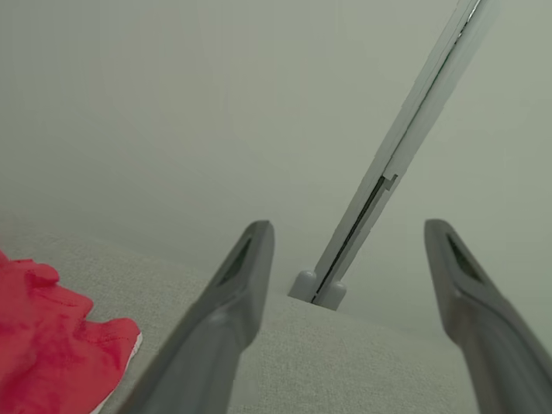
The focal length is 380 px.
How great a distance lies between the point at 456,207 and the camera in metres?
0.717

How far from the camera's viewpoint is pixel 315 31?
612mm

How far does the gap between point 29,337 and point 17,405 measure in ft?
0.117

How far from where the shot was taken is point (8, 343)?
239 millimetres

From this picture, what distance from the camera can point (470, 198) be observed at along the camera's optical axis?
0.708 m

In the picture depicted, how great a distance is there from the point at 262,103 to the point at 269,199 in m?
0.176

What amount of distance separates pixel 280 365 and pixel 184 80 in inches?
19.12

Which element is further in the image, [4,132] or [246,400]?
[4,132]

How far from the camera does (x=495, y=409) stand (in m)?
0.056

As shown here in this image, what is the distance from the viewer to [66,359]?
26.4cm

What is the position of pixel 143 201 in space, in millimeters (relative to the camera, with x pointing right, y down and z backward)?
(-232, -9, -744)

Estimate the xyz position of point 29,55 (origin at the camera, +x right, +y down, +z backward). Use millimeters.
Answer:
(-369, -231, -651)

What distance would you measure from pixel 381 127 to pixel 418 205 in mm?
177

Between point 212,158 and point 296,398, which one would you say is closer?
point 296,398

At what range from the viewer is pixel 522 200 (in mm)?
701

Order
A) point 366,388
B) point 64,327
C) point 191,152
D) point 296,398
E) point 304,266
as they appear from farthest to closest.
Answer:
1. point 304,266
2. point 191,152
3. point 366,388
4. point 296,398
5. point 64,327

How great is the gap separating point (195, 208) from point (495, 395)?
711mm

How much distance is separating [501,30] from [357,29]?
0.833ft

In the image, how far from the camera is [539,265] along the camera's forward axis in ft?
2.480

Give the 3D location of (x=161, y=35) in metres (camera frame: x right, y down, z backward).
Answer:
(-0.173, -0.265, -0.629)

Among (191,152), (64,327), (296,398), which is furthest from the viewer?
(191,152)

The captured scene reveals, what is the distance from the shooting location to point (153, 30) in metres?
0.627

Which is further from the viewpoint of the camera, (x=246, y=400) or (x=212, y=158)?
(x=212, y=158)
